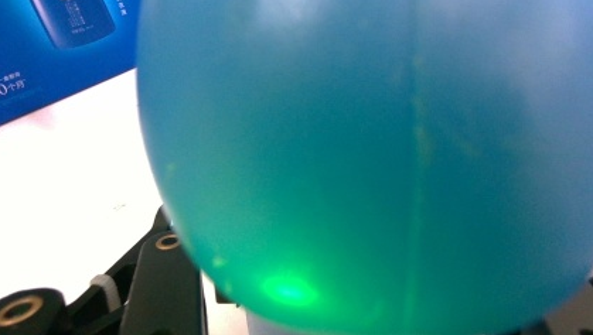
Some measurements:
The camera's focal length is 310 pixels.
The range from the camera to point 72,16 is 315 millimeters.
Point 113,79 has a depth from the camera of 367 millimeters.
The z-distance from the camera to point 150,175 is 239 millimeters.
